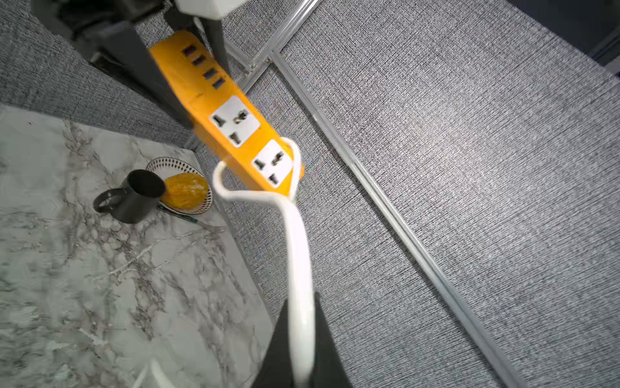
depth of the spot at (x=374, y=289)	57.3 cm.
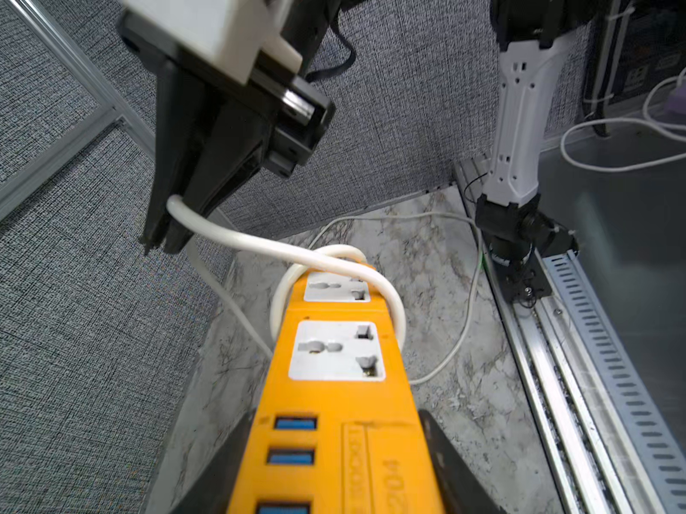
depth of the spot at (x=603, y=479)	34.6 cm.
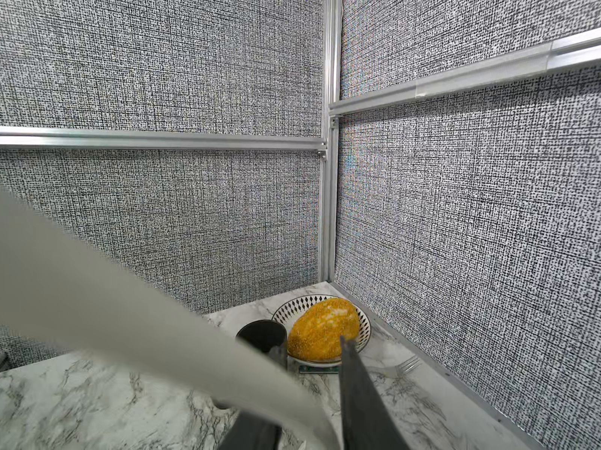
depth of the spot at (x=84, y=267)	4.5 cm.
